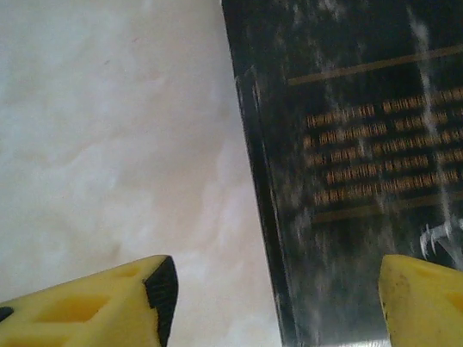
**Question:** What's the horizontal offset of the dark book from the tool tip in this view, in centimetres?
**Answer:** 4.3 to the right

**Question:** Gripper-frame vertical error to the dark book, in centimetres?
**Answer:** 4.8 up

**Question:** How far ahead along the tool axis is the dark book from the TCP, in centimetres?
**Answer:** 6.0

